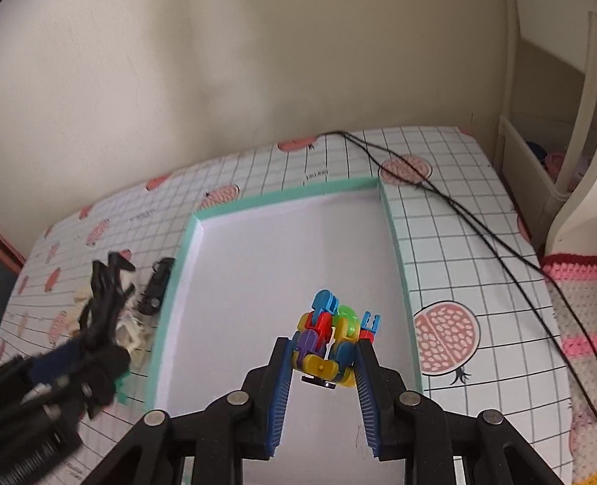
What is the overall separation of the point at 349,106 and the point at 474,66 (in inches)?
8.70

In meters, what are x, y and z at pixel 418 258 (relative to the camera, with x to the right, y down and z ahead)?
(0.119, 0.015, 0.260)

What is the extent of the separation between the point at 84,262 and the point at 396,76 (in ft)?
2.107

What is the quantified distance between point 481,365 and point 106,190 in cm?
75.6

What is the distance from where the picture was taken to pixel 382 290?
0.240 meters

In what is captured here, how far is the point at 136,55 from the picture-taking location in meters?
0.321

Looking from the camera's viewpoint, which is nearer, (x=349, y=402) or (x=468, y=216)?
(x=349, y=402)

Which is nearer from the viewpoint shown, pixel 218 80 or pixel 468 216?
pixel 468 216

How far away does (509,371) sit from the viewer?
159 mm

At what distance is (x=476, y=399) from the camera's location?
0.521 feet

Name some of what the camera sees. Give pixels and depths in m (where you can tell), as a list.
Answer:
- tray (192, 234): 0.337 m
- multicoloured plastic block toy (331, 333)

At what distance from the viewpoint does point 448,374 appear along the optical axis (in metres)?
0.181

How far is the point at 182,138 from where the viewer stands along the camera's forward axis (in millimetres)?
457

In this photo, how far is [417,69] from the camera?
33.4 cm

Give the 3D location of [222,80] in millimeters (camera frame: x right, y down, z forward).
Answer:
(-124, -259, 381)

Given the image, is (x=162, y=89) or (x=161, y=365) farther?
(x=162, y=89)

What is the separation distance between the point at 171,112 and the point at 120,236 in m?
0.241

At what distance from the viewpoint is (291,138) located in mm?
464
